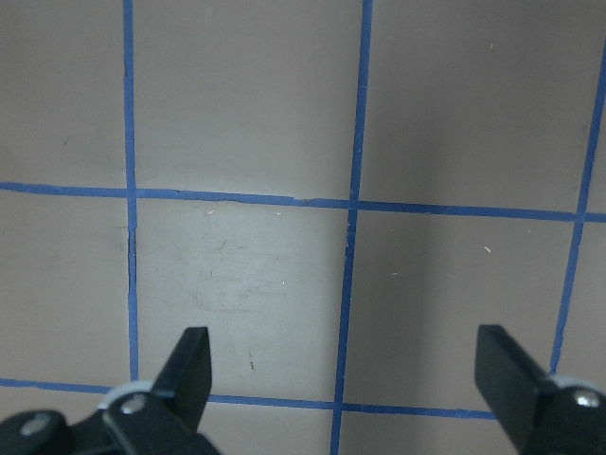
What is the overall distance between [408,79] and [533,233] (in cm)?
21.1

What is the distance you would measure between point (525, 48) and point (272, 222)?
0.313 meters

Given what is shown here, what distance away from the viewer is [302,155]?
46.0 cm

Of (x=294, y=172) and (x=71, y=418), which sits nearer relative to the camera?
(x=294, y=172)

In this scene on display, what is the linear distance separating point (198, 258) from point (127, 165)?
0.124 meters

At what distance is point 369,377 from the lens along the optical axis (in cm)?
49.2

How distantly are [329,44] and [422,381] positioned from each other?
0.377m

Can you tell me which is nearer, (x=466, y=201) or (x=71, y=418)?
(x=466, y=201)

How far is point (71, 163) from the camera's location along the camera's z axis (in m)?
0.467

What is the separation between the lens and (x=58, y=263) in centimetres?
48.2

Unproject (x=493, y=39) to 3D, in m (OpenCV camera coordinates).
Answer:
(0.188, -0.189, 0.441)

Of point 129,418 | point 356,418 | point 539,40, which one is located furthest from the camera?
point 356,418

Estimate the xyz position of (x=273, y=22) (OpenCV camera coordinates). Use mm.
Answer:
(-34, -206, 442)

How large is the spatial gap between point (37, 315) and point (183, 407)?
473mm

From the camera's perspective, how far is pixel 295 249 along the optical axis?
18.67 inches

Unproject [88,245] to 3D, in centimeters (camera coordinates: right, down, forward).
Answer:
(-23.9, 2.0, 47.9)

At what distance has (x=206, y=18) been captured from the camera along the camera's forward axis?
17.42 inches

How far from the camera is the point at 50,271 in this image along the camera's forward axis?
0.484m

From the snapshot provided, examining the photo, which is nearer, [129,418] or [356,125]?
[129,418]

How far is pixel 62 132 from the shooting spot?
1.516ft

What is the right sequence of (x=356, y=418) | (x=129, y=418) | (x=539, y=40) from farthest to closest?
(x=356, y=418) → (x=539, y=40) → (x=129, y=418)

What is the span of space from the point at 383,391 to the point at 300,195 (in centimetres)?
23.9

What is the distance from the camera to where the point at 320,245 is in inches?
18.60
